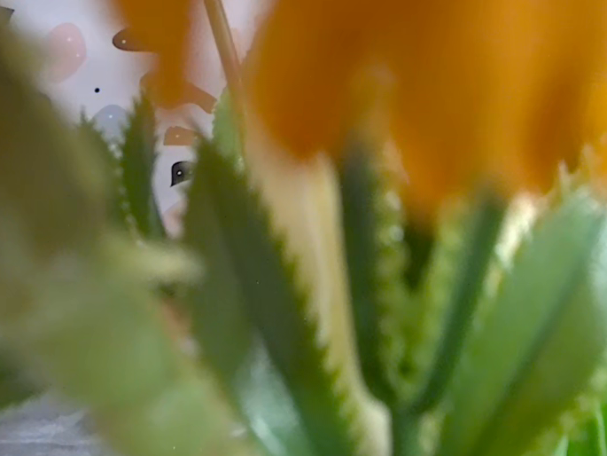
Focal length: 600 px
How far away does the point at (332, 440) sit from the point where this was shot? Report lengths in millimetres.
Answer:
48 millimetres
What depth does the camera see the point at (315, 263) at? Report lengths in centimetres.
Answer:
4.8 centimetres
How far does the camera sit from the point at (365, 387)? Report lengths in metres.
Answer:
0.048 metres
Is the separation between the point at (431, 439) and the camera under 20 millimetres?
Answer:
no
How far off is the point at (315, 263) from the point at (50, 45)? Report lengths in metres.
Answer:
0.353 metres
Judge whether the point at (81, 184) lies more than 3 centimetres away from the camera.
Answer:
yes
